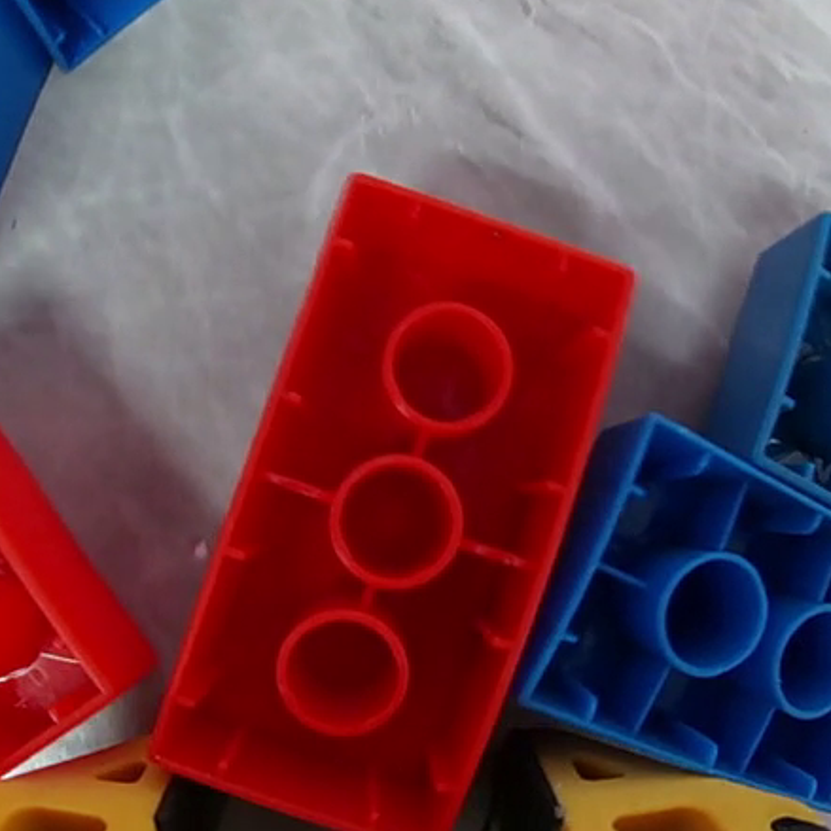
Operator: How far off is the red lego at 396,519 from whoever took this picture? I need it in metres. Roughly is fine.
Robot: 0.08 metres
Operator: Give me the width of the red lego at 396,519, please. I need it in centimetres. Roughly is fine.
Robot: 3 centimetres
